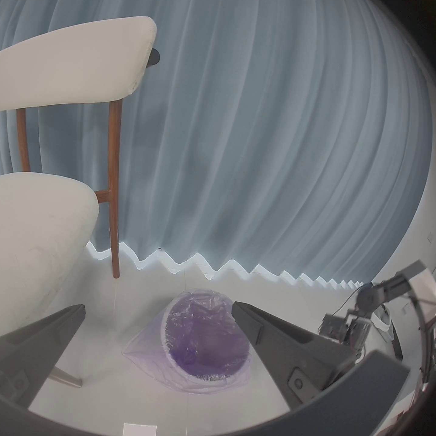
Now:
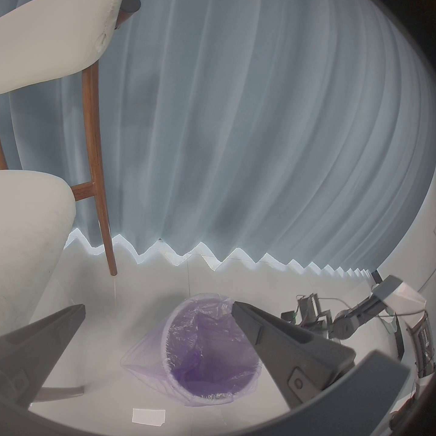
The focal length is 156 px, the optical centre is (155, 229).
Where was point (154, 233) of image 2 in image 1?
[155, 242]
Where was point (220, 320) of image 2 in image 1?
[212, 312]
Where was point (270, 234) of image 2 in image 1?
[261, 246]
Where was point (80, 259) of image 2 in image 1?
[84, 262]
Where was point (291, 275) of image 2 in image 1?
[283, 286]
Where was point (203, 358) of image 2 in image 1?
[198, 354]
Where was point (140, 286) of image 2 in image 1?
[140, 289]
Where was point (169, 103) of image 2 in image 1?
[174, 130]
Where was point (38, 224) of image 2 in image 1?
[75, 211]
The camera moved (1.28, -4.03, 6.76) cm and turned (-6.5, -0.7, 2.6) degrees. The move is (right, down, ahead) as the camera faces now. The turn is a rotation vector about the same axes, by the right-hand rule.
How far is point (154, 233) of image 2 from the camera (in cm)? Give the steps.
Same point in image 1: (155, 242)
Lens distortion: small
Corrected for the turn = (155, 242) rotated by (6.5, 0.7, -2.6) degrees = (157, 224)
Parallax in y = 224 - 233 = -9 px, too small to triangulate
Estimated depth ≈ 66.5 cm
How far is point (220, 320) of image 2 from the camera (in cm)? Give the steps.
Same point in image 1: (212, 312)
Lens distortion: too large to triangulate
Estimated depth ≈ 29.2 cm
